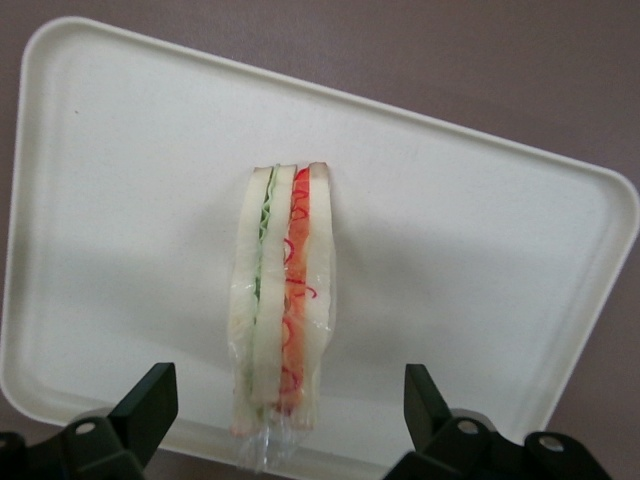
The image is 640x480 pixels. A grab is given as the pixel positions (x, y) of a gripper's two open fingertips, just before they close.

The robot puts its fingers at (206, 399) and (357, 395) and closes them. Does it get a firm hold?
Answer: Yes

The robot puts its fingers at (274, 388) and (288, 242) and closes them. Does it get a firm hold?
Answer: No

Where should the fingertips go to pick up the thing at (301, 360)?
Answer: [[203, 324], [360, 314]]

